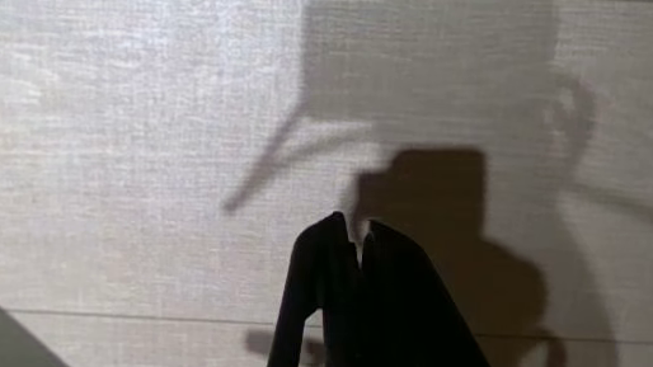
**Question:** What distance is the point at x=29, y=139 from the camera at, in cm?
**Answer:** 45.6 cm

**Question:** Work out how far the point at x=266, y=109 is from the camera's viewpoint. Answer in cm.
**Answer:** 45.4 cm

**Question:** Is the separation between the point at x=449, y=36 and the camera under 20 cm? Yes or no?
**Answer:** no

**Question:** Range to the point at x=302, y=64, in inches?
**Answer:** 17.7 in

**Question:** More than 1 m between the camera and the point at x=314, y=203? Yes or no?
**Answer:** no

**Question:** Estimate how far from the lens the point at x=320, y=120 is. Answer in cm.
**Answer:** 45.6 cm

